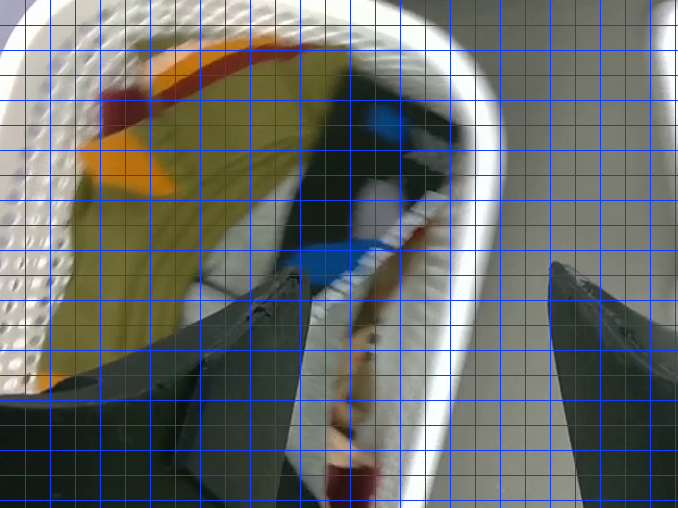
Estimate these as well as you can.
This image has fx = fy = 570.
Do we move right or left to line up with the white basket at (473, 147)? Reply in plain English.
Right, that's it.
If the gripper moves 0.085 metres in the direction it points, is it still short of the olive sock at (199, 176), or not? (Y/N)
Y
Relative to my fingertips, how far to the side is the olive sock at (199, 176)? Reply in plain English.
Roughly 0.12 metres left.
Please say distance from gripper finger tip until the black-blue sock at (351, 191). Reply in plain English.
roughly 0.15 metres
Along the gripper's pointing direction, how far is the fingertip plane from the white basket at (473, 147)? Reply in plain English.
The white basket at (473, 147) is 0.11 metres ahead.
